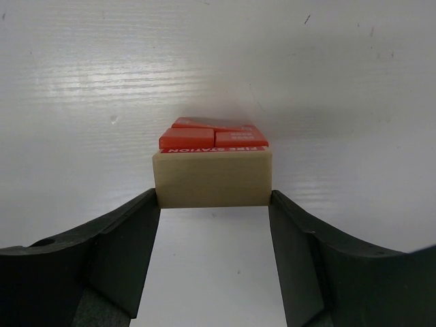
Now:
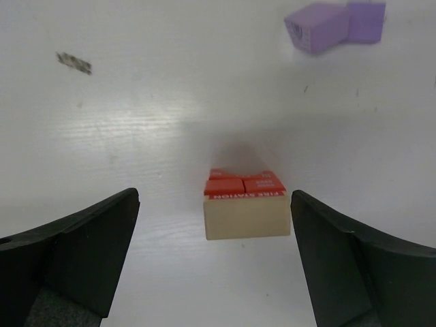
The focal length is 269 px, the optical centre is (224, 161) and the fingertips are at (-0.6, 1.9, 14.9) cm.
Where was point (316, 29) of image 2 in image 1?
out of view
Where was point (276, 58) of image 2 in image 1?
out of view
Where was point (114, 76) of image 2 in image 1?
out of view
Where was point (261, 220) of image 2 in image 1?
[232, 182]
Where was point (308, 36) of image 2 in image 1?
out of view
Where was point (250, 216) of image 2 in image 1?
[217, 176]
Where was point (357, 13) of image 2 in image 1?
out of view
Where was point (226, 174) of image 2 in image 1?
[195, 123]
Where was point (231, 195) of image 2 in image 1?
[193, 149]
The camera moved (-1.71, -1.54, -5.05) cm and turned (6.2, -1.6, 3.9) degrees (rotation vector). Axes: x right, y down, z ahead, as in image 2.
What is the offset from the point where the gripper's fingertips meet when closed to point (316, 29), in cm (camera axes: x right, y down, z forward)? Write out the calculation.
Same point in image 1: out of view, so can't triangulate
Depth ≈ 18.7 cm
Right of the camera ≈ 6.5 cm
Down from the camera ≈ -9.3 cm
From the fingertips = (right, down, depth) - fingertips = (6.5, -9.3, 18.7) - (-0.6, 1.9, 14.9) = (7.1, -11.2, 3.8) cm
If I closed now, would that point be between the fingertips? no
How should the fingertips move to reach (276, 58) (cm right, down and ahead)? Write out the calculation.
Same point in image 1: out of view, so can't triangulate
Depth ≈ 23.2 cm
Right of the camera ≈ 4.6 cm
Down from the camera ≈ -9.0 cm
From the fingertips = (right, down, depth) - fingertips = (4.6, -9.0, 23.2) - (-0.6, 1.9, 14.9) = (5.2, -10.9, 8.3) cm
If I closed now, would that point be between the fingertips? no
